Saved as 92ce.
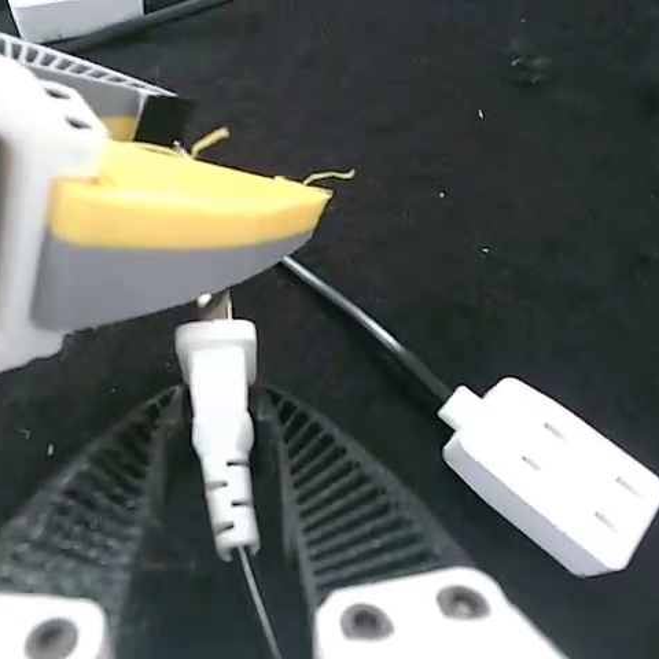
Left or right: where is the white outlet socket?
right
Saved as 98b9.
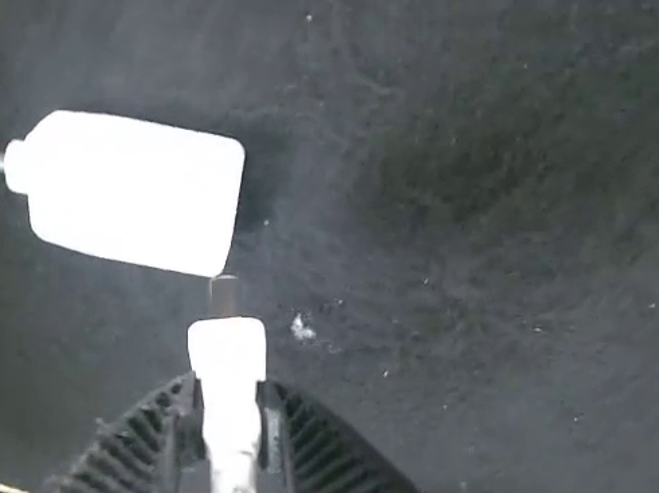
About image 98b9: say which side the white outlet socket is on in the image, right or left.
left
